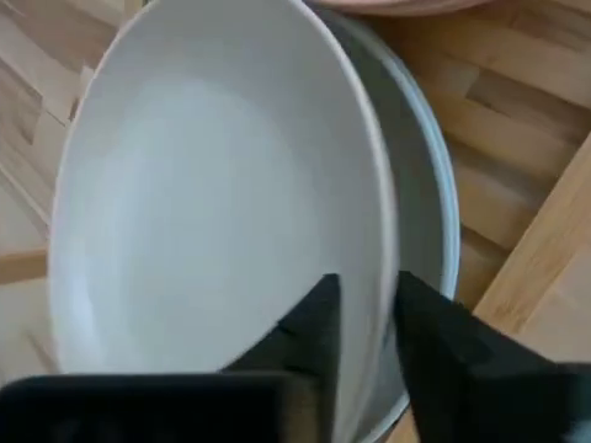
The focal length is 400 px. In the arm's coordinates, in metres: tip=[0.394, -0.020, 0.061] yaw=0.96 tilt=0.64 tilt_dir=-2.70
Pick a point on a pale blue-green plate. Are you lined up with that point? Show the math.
Pale blue-green plate: pixel (426, 234)
Going straight down, the gripper lands at: (430, 264)
Error right in the picture ≈ -0.003 m
Error up in the picture ≈ 0.011 m
Picture right, in the arm's axes = (cos(yaw), sin(yaw)) = (cos(0.96), sin(0.96)) = (0.574, 0.819)
Picture up, in the arm's axes = (-sin(yaw), cos(yaw)) = (-0.819, 0.574)
Move = error right × picture right + error up × picture up = -0.003 × (0.574, 0.819) + 0.011 × (-0.819, 0.574) = (-0.011, 0.004) m
Target = tip + move = (0.394, -0.020) + (-0.011, 0.004) = (0.383, -0.016) m
Distance to move = √((-0.011)² + 0.004²) = 0.012 m
Lined up (within 0.02 m)? 0.012 < 0.02, so yes
